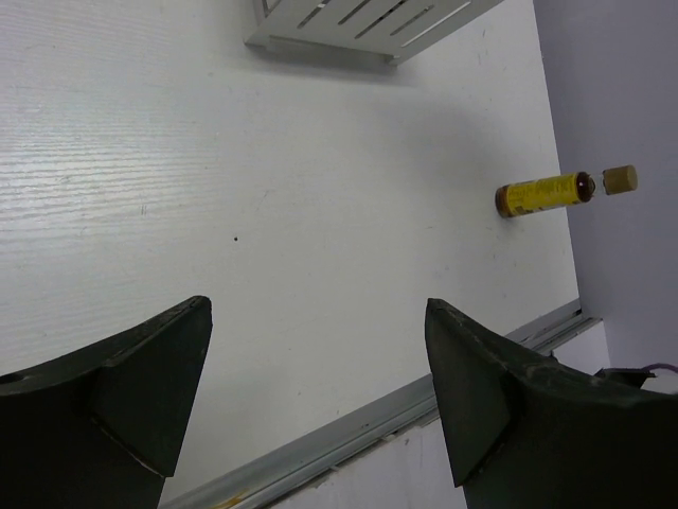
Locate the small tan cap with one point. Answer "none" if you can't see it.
(620, 178)
